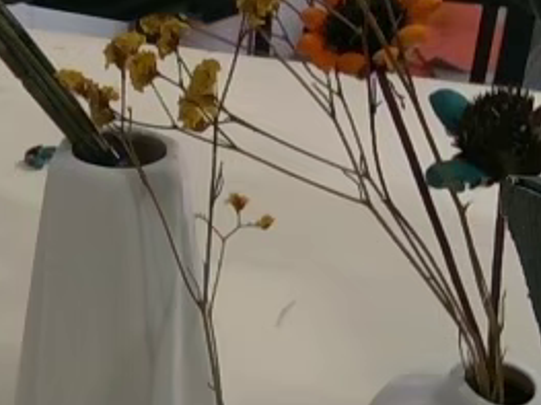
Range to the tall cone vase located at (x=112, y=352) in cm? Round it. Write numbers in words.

Twenty-five centimetres

